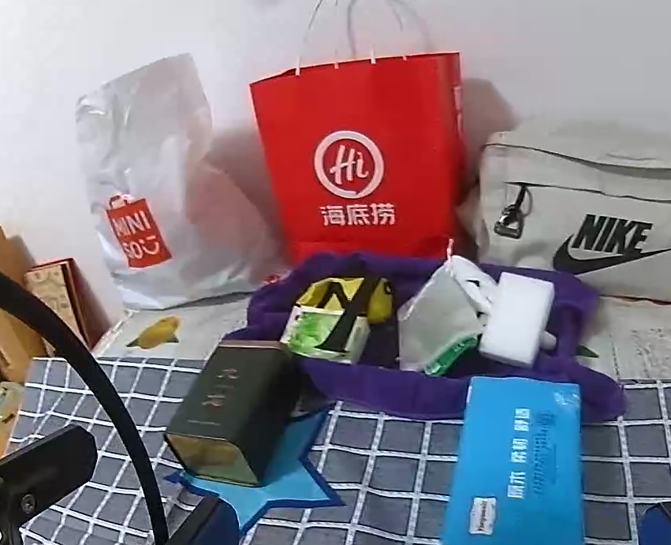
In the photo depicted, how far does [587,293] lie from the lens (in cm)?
47.5

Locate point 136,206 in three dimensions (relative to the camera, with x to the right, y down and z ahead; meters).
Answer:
(-0.249, -0.089, 0.564)

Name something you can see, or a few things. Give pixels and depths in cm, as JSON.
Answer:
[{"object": "white sponge", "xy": [513, 319], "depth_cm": 40.9}, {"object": "dark green tin", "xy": [231, 411], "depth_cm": 37.6}, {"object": "purple towel", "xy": [452, 387], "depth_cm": 38.4}, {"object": "blue tissue pack", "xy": [516, 483], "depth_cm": 26.4}]

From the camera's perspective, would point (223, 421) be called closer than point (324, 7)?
Yes

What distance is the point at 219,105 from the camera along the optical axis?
2.272ft

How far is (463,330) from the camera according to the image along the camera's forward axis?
1.427ft

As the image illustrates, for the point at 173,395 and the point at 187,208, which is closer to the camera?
the point at 173,395

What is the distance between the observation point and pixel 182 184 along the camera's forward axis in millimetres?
557

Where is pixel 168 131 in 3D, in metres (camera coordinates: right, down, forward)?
(-0.203, -0.172, 0.540)

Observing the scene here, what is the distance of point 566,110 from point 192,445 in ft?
1.931

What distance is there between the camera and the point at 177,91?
1.745ft

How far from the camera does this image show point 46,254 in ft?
3.051

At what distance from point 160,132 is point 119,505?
401 millimetres

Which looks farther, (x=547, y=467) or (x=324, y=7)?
(x=324, y=7)

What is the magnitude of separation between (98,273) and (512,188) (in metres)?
0.788

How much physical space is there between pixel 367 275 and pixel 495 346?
0.673ft

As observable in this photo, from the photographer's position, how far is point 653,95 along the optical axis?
524mm

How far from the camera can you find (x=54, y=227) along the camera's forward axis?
0.888 m
